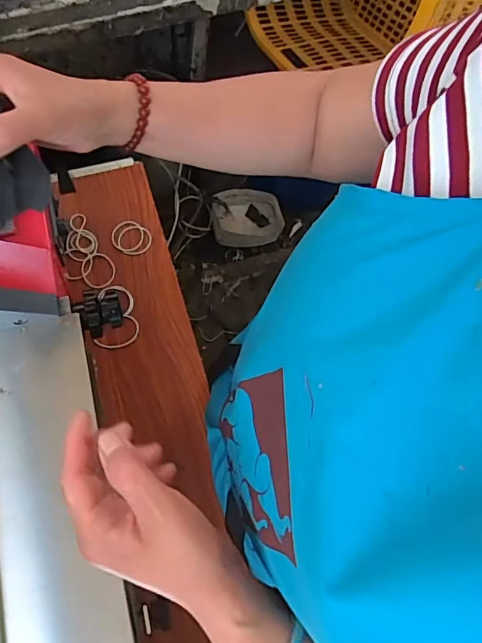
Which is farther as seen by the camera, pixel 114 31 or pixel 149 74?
pixel 149 74

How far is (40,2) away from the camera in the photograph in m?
0.649

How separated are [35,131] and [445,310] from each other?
0.253 m

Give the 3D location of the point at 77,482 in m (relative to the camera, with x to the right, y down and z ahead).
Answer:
(-0.104, 0.097, 0.301)

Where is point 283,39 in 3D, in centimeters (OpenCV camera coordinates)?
(9.9, -72.8, 120.8)

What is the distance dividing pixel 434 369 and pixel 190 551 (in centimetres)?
16.4

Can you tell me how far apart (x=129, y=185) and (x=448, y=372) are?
561 millimetres

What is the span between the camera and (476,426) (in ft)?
0.659

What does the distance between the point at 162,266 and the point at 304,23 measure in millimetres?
977

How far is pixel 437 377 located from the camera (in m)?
0.213

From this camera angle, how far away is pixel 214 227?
1369 mm

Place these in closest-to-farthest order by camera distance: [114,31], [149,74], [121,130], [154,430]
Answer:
1. [121,130]
2. [154,430]
3. [114,31]
4. [149,74]

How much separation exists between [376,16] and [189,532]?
4.360 feet

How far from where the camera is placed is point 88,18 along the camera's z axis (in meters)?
0.655

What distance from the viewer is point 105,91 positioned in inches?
12.58

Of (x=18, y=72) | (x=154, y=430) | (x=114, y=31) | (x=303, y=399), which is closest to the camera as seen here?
(x=303, y=399)

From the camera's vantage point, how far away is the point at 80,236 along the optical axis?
64.9 cm

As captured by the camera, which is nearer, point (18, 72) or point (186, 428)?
point (18, 72)

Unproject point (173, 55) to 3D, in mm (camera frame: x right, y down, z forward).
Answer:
(-201, -774, 1317)

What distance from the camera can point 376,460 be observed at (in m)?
0.225

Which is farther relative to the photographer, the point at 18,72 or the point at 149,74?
the point at 149,74

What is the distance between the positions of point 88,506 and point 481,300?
236 mm

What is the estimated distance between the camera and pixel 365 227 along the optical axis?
25.6 centimetres
